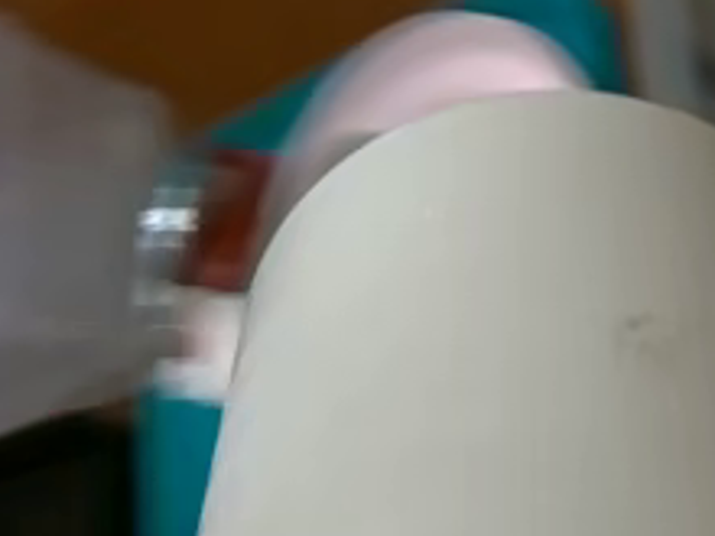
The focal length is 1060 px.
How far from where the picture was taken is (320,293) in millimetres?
94

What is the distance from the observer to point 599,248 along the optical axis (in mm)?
85

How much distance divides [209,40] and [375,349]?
61.4cm

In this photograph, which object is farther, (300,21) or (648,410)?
(300,21)

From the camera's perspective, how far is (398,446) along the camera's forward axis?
7.7cm

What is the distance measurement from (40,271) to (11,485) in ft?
0.772

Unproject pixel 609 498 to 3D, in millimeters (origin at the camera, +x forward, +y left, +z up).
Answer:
(70, -17, -16)

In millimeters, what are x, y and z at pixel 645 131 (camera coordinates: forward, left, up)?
(94, -26, 12)

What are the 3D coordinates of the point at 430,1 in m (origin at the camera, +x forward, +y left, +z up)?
(0.539, -0.039, 0.131)

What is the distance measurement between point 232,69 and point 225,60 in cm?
1.2

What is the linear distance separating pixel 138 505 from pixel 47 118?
21.4cm

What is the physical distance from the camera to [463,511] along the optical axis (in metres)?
0.072

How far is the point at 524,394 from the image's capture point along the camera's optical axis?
0.076 meters

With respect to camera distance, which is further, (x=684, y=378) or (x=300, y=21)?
(x=300, y=21)

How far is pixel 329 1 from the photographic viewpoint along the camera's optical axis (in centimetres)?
59.7

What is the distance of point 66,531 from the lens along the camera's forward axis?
0.670m

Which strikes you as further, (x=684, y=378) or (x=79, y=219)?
(x=79, y=219)

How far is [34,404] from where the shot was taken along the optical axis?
0.648 meters

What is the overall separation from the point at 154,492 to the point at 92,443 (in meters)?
0.102

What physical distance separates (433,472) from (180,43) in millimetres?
652

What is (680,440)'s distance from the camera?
7.3 centimetres
